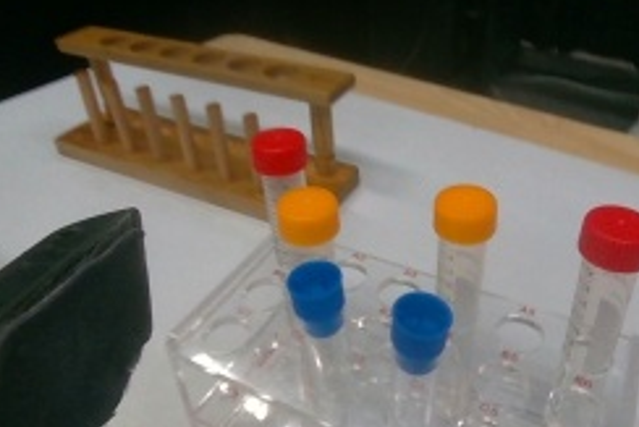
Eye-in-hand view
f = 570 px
Looking at the blue screw cap @ (417, 328), how wide is it in meters?

0.015 m

What's the biggest dimension of the blue screw cap @ (417, 328) in meters?

0.022 m

The blue screw cap @ (417, 328) is how far from the camera in meters?

0.148 m

